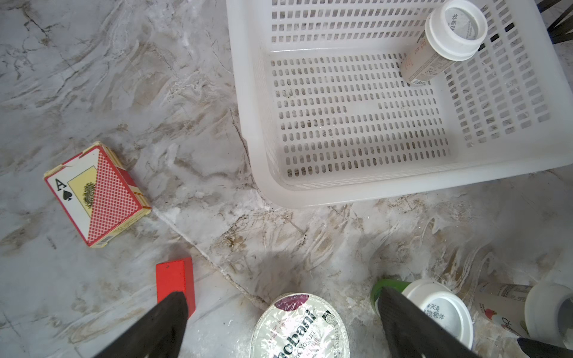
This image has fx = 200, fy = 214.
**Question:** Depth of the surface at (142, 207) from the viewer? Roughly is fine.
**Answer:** 0.22 meters

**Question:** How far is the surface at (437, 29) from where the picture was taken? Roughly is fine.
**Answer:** 0.23 meters

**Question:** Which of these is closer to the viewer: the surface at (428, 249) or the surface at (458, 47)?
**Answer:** The surface at (458, 47)

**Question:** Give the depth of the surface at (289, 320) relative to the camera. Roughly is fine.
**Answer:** 0.19 meters

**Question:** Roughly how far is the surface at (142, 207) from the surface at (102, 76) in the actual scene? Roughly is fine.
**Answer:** 0.18 meters

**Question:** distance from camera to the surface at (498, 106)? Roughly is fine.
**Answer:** 0.25 meters

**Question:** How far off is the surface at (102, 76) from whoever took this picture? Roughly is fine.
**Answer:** 0.26 meters

